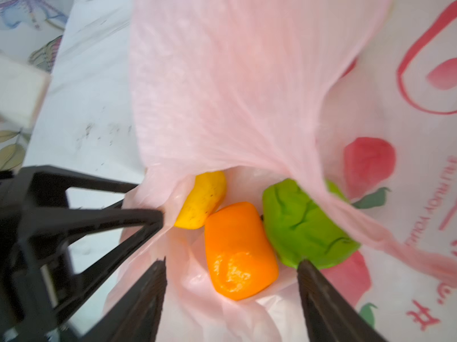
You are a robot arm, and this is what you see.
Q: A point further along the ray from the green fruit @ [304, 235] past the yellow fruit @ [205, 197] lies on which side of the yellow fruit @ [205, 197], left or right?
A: left
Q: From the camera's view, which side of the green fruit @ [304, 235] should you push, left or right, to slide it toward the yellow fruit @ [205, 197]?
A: right
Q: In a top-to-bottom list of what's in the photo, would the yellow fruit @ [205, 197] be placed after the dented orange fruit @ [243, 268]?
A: no
